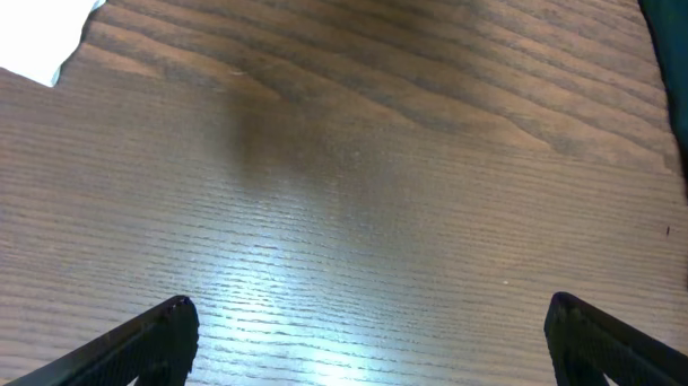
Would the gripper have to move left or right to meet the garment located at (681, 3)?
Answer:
Right
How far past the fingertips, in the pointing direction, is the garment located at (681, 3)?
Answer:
17.7 cm
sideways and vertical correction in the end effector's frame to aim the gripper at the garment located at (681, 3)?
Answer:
19.4 cm to the right, 7.3 cm up
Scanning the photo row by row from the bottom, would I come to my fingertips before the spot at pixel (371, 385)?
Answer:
No
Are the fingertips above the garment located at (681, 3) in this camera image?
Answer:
No
